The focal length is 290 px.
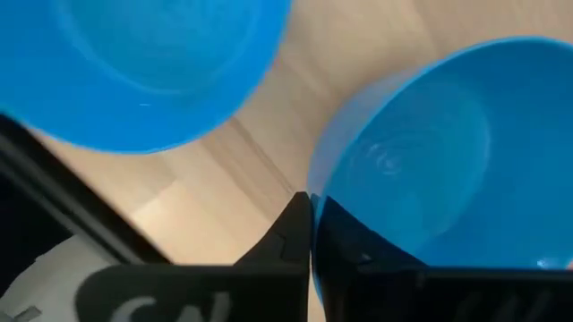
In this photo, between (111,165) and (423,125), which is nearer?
(423,125)

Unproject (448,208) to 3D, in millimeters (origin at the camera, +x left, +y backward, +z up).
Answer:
(-88, -156, -25)

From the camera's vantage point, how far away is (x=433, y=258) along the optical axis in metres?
0.15

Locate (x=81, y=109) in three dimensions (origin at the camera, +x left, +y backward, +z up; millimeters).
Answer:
(84, -118, 22)

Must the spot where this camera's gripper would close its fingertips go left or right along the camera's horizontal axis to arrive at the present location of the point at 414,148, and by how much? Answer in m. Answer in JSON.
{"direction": "right", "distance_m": 0.053}

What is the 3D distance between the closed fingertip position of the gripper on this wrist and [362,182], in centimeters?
4.5

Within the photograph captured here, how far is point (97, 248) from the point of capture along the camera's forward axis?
0.18 meters

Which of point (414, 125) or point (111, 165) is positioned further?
point (111, 165)

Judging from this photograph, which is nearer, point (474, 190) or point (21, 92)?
point (21, 92)

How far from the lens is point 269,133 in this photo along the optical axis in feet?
0.49

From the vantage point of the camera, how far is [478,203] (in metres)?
0.15

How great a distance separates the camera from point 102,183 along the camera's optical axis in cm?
16.4

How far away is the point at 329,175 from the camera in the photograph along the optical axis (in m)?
0.09

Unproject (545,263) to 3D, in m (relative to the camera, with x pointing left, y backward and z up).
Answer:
(-0.110, -0.122, -0.043)

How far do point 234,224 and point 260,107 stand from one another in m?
0.07

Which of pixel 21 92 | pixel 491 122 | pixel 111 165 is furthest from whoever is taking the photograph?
pixel 111 165

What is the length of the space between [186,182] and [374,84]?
111 mm

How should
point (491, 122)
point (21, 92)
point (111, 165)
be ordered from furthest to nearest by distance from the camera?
point (111, 165)
point (491, 122)
point (21, 92)

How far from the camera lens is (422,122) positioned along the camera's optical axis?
0.450ft

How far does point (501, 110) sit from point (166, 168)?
16.9 centimetres

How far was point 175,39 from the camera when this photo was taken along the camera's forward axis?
0.13 metres

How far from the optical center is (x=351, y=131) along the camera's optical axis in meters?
0.09

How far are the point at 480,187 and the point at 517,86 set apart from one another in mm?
56

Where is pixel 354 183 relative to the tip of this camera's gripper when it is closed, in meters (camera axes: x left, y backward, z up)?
(-0.023, -0.033, 0.008)

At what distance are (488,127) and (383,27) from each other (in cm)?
7.0

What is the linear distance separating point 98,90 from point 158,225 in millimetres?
84

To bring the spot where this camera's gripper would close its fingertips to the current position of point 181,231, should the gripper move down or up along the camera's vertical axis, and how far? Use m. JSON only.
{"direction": "down", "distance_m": 0.023}
